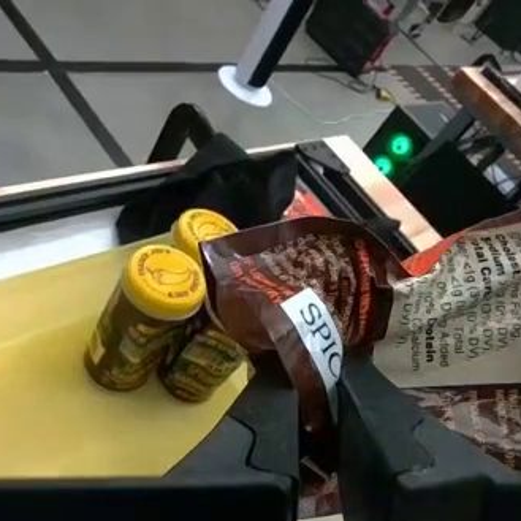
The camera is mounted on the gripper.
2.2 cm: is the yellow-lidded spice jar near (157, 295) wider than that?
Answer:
Yes.
